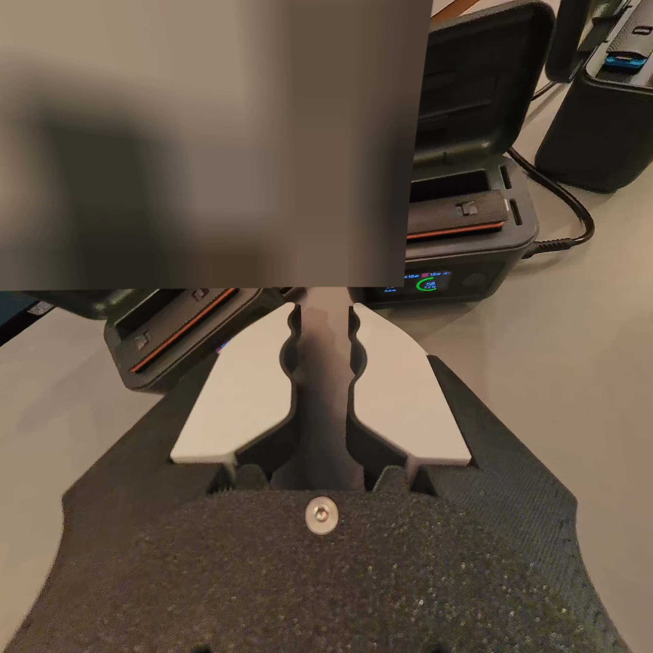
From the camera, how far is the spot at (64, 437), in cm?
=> Estimated at 17.0 centimetres.
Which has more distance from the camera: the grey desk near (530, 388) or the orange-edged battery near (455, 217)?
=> It's the grey desk.
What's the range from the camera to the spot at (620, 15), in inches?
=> About 4.9 inches from the camera.
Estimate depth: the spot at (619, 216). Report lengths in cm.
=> 14.3 centimetres, roughly.
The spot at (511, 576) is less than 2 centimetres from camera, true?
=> Nope.
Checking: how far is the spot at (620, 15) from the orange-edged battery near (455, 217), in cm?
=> Approximately 13.3 centimetres.
